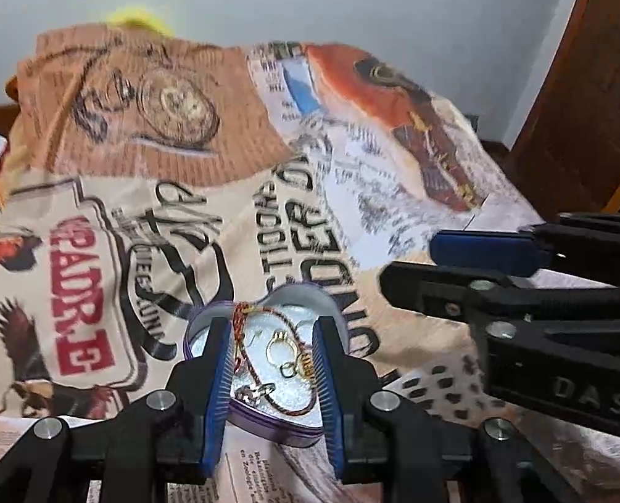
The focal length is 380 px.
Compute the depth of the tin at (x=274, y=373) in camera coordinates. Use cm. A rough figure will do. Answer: about 21 cm
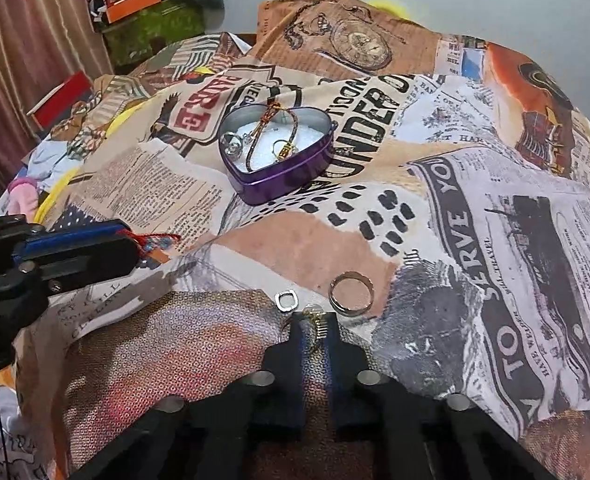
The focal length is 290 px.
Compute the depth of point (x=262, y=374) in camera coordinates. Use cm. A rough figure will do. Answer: about 8 cm
